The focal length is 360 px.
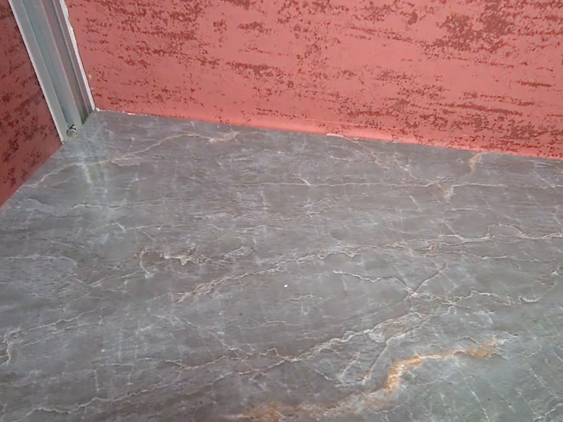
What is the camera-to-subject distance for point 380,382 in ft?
0.671

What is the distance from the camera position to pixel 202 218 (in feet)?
1.015

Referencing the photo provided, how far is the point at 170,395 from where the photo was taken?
0.646 ft

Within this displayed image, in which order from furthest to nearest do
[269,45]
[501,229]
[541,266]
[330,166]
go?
[269,45]
[330,166]
[501,229]
[541,266]

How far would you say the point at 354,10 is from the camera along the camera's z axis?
376 mm

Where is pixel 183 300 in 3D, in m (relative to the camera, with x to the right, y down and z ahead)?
(-0.065, 0.058, 0.246)

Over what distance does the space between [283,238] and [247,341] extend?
0.305 feet

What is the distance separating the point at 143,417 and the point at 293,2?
14.15 inches

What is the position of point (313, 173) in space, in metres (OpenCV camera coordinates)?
(0.033, -0.032, 0.366)

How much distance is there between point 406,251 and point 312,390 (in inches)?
5.42

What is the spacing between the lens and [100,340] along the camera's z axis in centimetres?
22.1

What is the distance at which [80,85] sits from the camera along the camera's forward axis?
447 millimetres

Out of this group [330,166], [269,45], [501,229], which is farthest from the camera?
[269,45]

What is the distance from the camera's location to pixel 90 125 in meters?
0.412

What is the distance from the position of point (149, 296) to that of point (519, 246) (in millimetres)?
296

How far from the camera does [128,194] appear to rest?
1.077 ft

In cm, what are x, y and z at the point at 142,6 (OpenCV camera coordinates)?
(-13.9, -19.1, 40.0)

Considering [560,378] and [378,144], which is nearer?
[560,378]

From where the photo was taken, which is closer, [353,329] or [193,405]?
[193,405]

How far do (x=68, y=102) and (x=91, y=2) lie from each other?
0.335 feet

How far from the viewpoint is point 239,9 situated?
39.0 cm

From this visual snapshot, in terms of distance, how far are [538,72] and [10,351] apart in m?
0.508

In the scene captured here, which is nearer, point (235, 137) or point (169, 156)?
point (169, 156)
